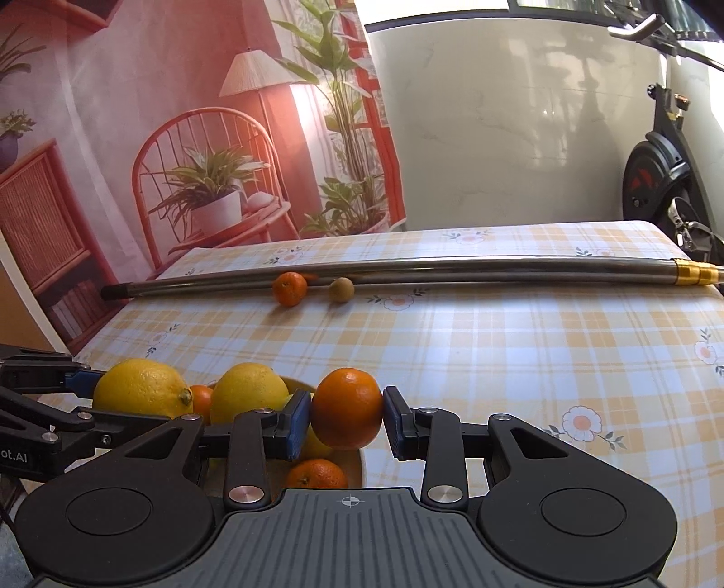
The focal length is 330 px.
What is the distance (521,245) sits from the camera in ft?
1.256

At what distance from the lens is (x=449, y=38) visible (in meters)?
0.910

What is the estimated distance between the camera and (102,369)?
383 mm

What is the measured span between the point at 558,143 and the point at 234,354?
1393 millimetres

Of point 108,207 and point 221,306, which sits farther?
point 108,207

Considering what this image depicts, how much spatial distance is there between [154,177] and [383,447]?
779 mm

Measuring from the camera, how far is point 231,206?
81.9 centimetres

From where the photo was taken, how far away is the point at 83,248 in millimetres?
590

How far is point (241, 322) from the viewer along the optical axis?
0.392 meters

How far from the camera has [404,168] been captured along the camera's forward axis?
1279 millimetres

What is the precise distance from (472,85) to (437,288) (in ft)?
3.763

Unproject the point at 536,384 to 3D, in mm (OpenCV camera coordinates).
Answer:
(142, 50, 220)

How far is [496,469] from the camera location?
72 millimetres

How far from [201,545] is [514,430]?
0.080 metres

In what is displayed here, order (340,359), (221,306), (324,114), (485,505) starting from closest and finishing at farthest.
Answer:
(485,505)
(340,359)
(221,306)
(324,114)

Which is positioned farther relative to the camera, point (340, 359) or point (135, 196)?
point (135, 196)

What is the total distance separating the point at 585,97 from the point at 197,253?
1.471 m

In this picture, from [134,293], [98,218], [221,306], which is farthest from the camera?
[98,218]

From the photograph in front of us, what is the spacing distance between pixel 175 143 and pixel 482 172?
1.119 metres

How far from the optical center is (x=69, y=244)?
1.847ft

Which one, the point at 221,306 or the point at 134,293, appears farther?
the point at 134,293

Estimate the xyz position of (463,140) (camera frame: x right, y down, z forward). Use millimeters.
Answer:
(464, -699, 1151)

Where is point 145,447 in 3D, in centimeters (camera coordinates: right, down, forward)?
(-5.0, 3.3, 6.9)
